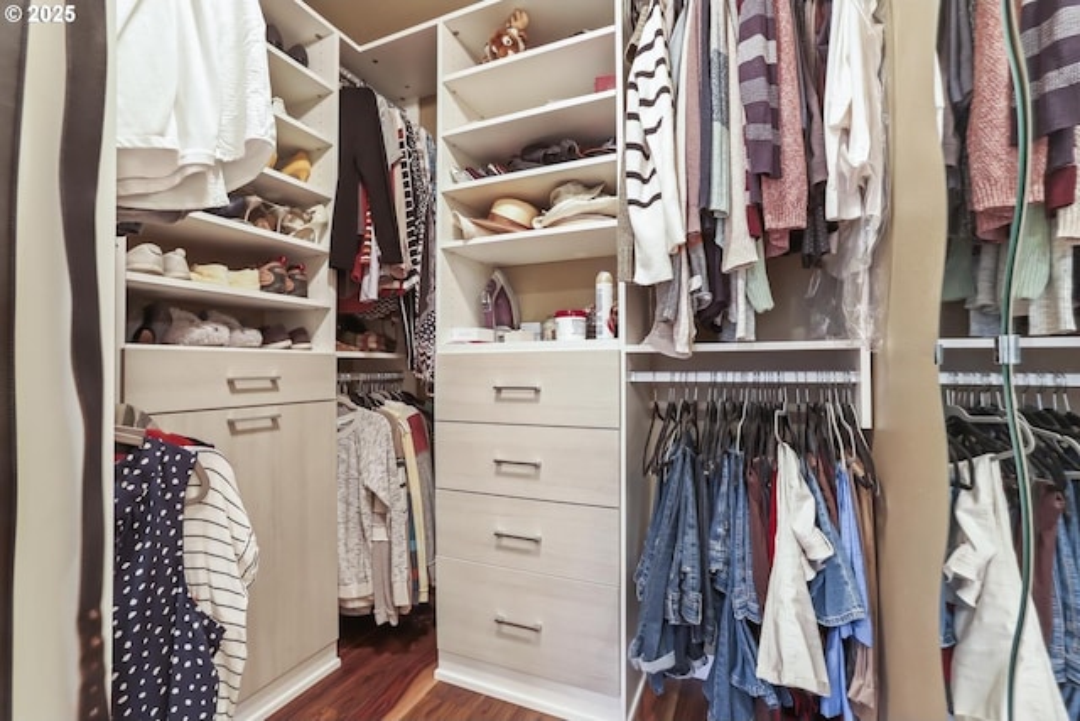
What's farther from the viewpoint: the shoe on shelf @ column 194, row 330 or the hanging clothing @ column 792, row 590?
shoe on shelf

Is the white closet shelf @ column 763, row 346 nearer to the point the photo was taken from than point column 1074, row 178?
No

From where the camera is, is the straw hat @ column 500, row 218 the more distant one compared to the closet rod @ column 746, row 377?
Yes

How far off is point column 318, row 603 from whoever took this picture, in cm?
205.8

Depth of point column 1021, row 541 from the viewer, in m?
1.026

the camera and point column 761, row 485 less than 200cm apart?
Yes

